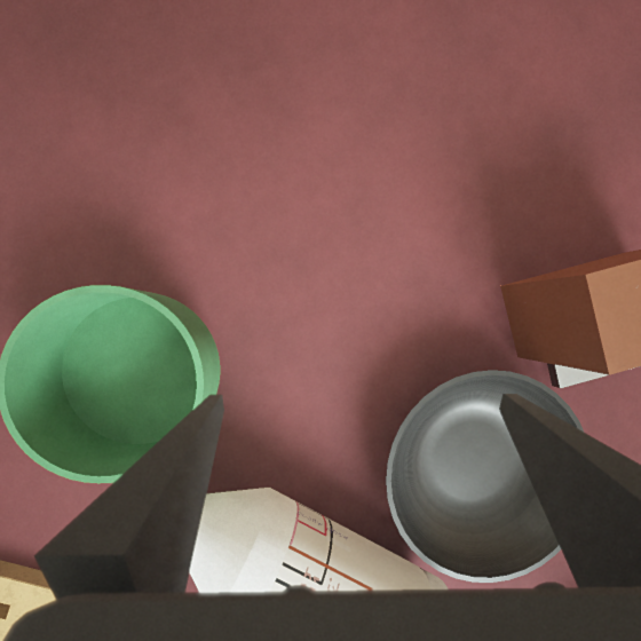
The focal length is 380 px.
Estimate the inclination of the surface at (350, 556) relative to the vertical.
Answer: 26 degrees.
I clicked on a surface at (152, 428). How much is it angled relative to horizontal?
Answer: 0 degrees.
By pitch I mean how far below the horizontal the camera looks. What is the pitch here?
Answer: 85 degrees.
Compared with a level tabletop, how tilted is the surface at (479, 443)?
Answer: 0 degrees.
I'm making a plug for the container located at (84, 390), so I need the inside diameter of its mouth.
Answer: 9.5 centimetres.
